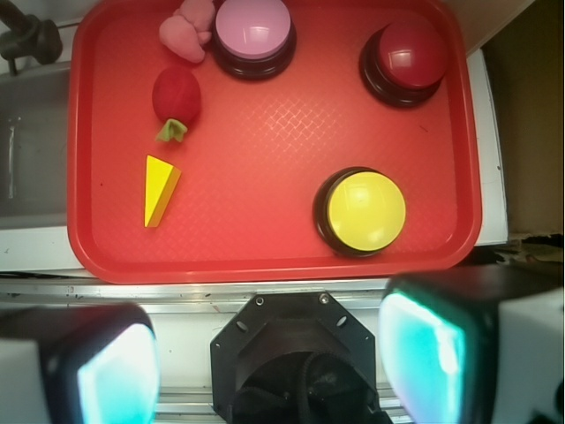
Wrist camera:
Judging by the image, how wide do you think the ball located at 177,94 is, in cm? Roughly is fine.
~4 centimetres
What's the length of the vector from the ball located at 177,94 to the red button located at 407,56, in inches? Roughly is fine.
~8 inches
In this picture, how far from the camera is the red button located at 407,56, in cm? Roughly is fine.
~26 centimetres
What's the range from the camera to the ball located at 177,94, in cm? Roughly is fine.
~25 centimetres
